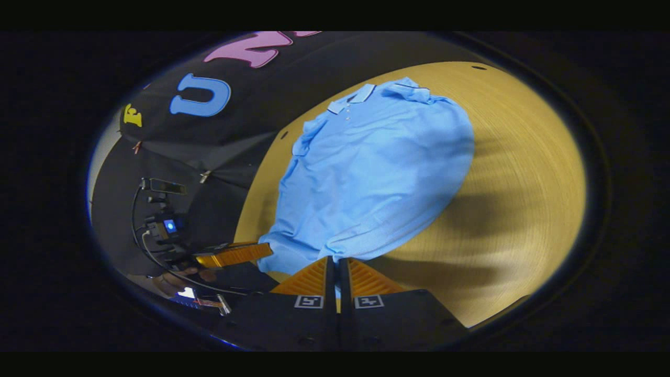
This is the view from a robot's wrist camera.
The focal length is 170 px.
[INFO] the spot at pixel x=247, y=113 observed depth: 24.6 inches
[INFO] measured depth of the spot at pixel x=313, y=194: 12.5 inches
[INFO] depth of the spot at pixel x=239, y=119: 25.4 inches
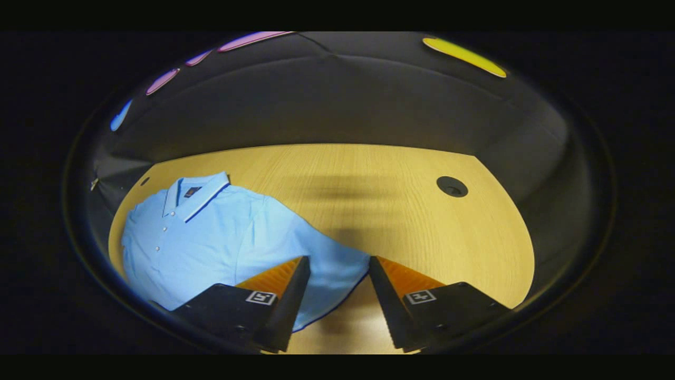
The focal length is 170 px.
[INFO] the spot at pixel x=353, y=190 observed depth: 10.6 inches
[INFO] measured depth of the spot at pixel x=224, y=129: 12.6 inches
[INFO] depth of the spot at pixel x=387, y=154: 13.9 inches
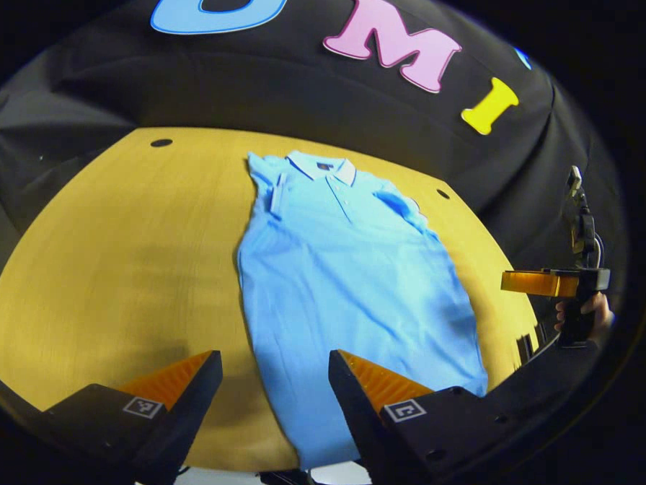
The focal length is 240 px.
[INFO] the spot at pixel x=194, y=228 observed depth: 10.0 inches
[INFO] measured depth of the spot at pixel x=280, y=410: 5.6 inches
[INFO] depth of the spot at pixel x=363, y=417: 3.0 inches
